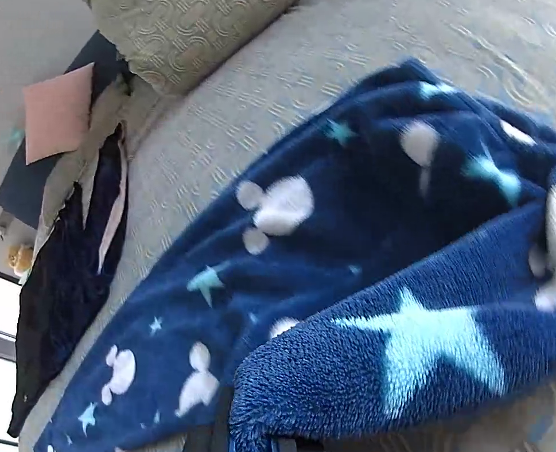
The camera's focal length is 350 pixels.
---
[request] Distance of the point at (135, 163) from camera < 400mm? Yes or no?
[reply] No.
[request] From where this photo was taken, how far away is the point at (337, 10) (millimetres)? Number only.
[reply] 531
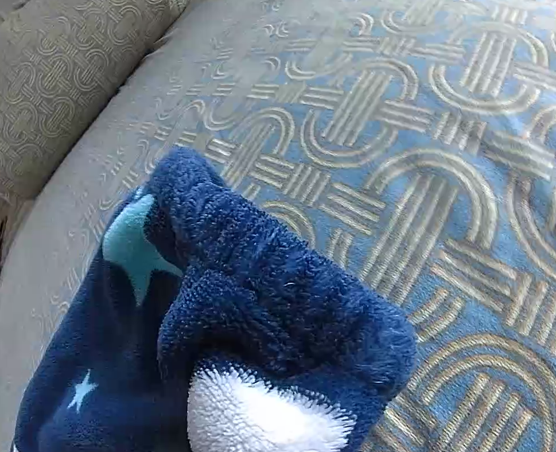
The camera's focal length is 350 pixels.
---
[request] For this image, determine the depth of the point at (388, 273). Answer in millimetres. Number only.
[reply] 135
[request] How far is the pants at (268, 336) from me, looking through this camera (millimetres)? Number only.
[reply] 83
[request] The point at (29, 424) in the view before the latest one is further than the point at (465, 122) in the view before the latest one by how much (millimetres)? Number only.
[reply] 382
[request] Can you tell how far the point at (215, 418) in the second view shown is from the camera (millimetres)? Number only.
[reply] 74
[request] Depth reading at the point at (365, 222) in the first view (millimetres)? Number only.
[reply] 255
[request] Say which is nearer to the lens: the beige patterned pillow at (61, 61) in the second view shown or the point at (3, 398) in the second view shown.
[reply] point at (3, 398) in the second view shown
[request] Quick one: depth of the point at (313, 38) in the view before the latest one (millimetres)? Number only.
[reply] 522
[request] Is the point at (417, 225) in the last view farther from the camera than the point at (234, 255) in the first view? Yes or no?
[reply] No.
